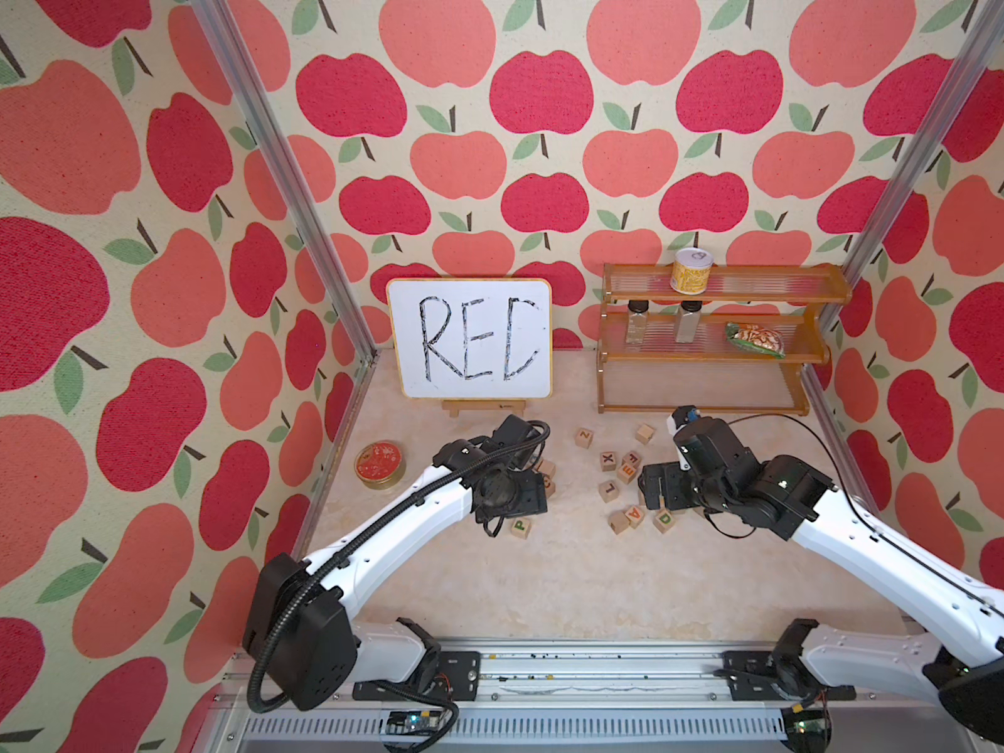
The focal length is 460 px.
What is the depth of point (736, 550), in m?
0.90
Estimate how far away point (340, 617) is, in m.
0.40
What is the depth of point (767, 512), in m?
0.49
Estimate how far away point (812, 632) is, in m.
0.66
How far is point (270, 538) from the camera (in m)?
0.86
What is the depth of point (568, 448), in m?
1.05
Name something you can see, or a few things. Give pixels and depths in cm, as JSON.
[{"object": "wooden two-tier shelf", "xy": [755, 313], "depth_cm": 116.3}, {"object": "whiteboard with REC writing", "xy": [459, 338], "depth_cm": 100.5}, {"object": "wooden block letter L", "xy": [608, 490], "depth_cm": 94.1}, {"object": "wooden block orange letter E", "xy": [627, 472], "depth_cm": 96.4}, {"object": "plain wooden block near A", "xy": [618, 522], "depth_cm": 90.9}, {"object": "round red tin", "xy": [380, 462], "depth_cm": 96.8}]
